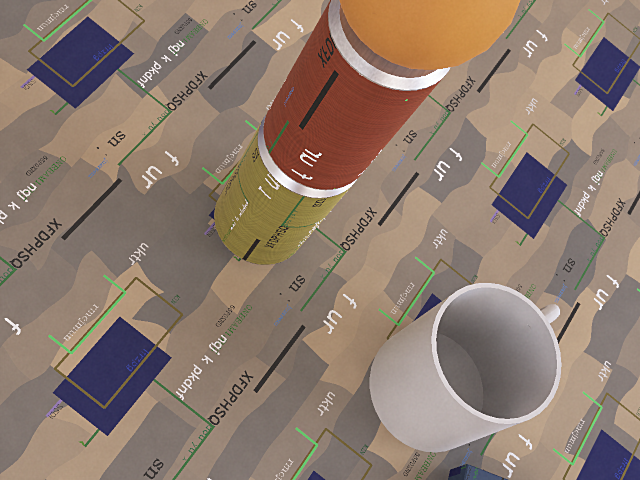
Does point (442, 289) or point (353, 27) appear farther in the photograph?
point (442, 289)

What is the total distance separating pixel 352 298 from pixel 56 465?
22.6cm

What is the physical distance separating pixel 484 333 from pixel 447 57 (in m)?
0.28

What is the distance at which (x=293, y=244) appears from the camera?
0.62 metres

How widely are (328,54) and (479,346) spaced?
28.6 cm

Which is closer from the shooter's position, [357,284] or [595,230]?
[357,284]

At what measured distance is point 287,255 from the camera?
638 millimetres

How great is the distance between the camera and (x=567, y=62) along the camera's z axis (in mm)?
811

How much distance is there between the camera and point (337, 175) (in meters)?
0.52

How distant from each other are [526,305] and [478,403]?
0.336 ft

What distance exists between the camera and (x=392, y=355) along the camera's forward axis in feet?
2.01

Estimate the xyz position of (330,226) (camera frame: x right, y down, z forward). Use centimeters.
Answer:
(0.8, -1.0, 67.6)

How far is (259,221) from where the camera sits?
58.6 cm

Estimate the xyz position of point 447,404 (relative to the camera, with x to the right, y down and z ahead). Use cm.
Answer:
(7.5, 9.7, 55.5)

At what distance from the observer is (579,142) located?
782 mm

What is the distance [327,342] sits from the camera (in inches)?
25.27
